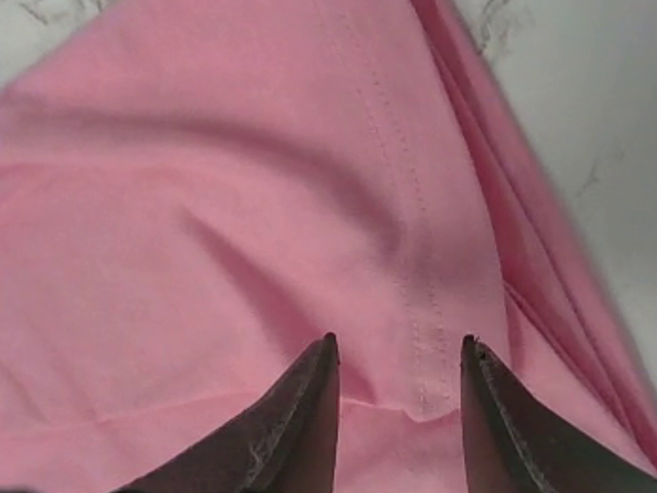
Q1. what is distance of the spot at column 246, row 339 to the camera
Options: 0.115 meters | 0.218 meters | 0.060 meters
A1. 0.218 meters

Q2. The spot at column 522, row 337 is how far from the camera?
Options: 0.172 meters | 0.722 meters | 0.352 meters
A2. 0.172 meters

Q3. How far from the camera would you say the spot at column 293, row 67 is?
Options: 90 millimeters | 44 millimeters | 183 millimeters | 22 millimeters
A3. 183 millimeters

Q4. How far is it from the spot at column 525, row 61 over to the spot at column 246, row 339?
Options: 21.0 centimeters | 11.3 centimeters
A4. 11.3 centimeters

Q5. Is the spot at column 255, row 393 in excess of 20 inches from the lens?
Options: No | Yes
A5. No

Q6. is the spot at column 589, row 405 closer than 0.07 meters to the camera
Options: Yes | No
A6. No

